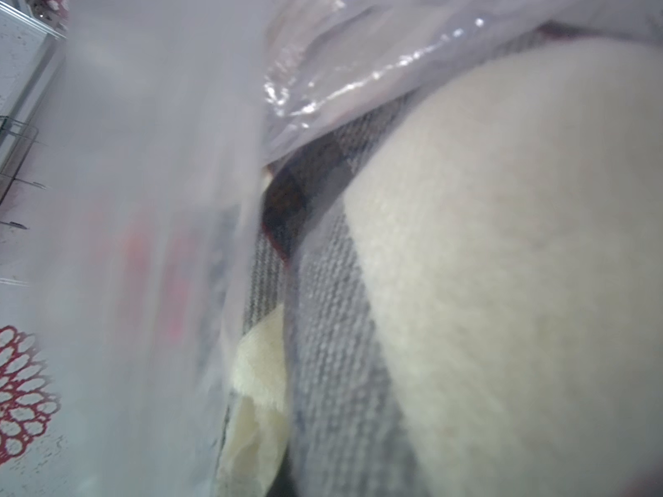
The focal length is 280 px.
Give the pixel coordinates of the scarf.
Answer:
(546,257)

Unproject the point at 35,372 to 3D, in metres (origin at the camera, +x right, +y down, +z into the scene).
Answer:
(-0.494, 0.194, 0.476)

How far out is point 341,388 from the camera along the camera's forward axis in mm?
68

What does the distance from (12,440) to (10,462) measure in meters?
0.032

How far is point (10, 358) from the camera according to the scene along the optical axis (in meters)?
0.461

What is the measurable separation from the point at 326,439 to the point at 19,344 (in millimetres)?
653

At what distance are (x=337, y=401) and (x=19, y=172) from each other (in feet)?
2.117

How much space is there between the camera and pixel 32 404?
0.476 m

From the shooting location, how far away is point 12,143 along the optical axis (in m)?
0.445

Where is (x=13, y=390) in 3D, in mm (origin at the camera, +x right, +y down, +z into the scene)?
(-517, 215, 465)

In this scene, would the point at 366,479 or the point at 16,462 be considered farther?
the point at 16,462

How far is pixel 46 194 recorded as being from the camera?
0.469m

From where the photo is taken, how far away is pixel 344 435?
0.207ft

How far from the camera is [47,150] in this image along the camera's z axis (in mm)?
478

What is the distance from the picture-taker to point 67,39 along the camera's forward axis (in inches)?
19.41
